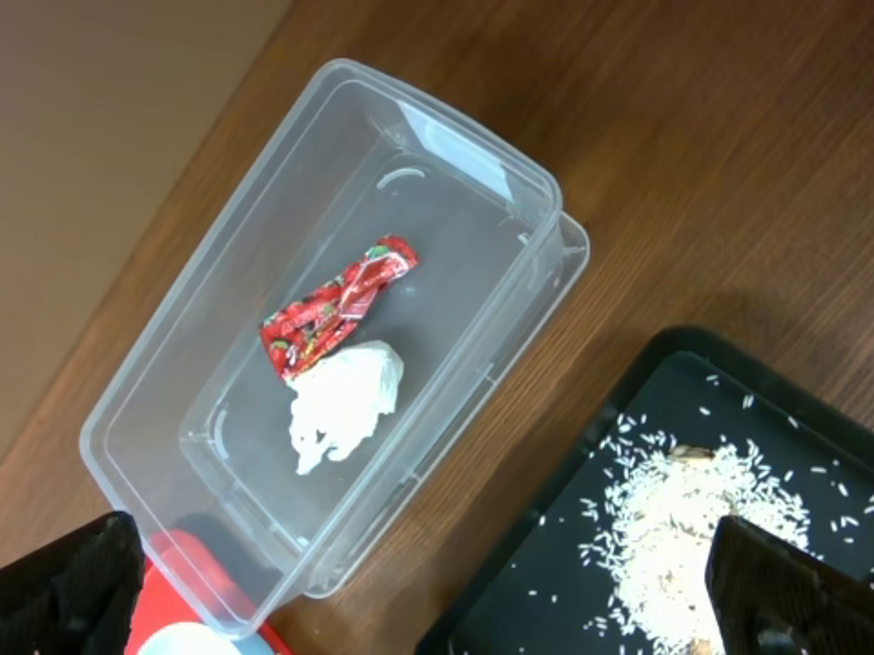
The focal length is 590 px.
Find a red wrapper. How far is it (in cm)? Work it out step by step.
Location: (310, 326)
Edge pixels: (268, 357), (414, 255)
Apparent size = √((414 - 268)² + (357 - 255)²) = 178 px
Physical size ≈ 13.4 cm
Distance from the camera = focal length · physical size / apparent size = 590 · 13.4 / 178 = 44.4 cm
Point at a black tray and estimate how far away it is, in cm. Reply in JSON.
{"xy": [691, 373], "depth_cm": 35.6}
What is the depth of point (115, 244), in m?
0.53
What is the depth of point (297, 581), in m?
0.34
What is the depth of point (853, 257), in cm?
33.5
